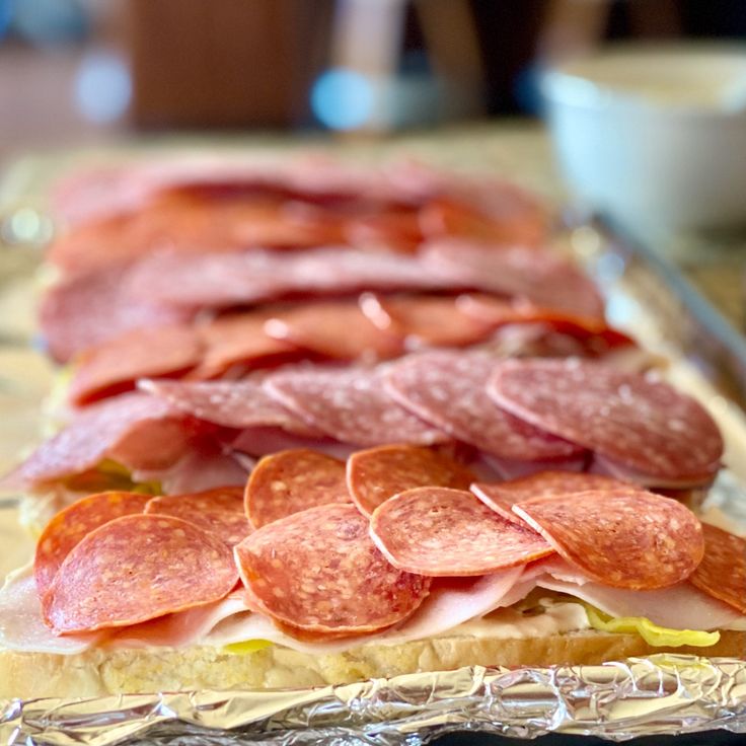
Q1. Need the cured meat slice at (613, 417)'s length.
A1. 8.0 centimetres

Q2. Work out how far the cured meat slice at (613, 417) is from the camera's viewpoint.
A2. 51.5 centimetres

